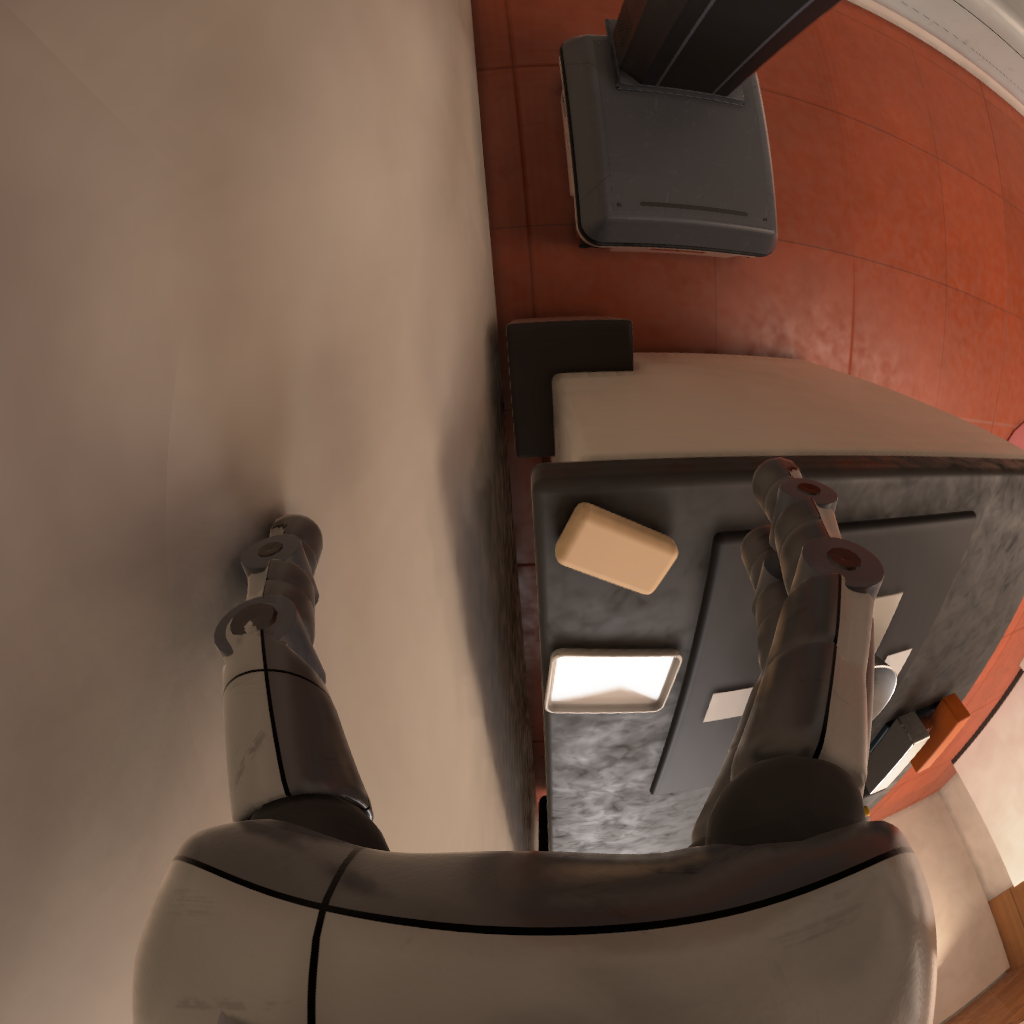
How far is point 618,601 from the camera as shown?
1.228 feet

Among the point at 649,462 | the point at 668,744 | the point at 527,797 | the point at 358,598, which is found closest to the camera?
the point at 358,598

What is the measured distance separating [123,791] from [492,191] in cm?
123.2

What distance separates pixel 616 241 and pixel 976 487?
2.652ft

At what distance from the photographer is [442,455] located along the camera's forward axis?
396 mm

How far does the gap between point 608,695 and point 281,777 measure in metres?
0.433

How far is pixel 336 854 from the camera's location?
32 millimetres

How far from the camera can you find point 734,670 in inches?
15.67

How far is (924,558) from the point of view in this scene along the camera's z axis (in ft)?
1.088

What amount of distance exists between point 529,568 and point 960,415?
183.5cm

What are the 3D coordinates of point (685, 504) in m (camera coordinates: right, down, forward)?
(0.137, -0.006, 0.330)

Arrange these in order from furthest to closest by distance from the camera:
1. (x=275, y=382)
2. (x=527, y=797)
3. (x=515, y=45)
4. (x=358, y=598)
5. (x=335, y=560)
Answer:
(x=527, y=797) > (x=515, y=45) > (x=358, y=598) > (x=335, y=560) > (x=275, y=382)

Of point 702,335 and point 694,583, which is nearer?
point 694,583

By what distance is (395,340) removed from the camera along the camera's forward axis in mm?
263

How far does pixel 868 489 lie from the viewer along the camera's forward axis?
1.031 feet

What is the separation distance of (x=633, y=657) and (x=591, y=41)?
1.137 meters

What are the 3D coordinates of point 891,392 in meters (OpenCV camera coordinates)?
(0.797, -0.251, 0.658)

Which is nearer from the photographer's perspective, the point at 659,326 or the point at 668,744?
the point at 668,744

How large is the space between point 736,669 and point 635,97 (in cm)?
103.7

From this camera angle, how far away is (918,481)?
0.306m

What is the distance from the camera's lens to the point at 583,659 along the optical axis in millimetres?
404

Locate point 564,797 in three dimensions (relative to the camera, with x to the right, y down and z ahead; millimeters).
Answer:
(76, 413, 542)

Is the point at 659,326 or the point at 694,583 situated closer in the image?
the point at 694,583
